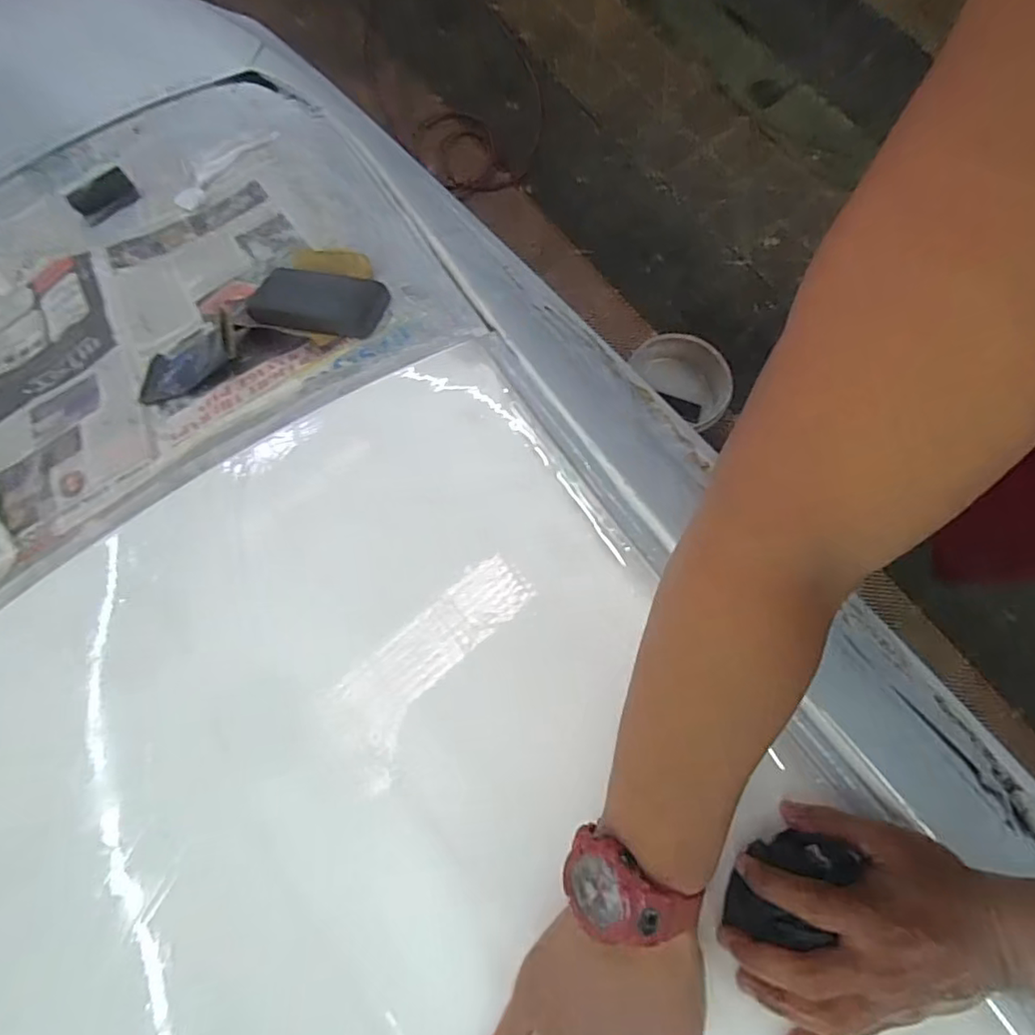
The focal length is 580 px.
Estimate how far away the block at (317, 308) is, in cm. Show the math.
Endpoints: (251, 295), (386, 312)
Actual size ≈ 13.8 cm
Apparent size = √((386 - 251)² + (312 - 295)²) = 136 px
Depth = focal length · actual size / apparent size = 580 · 13.8 / 136 = 58.9 cm
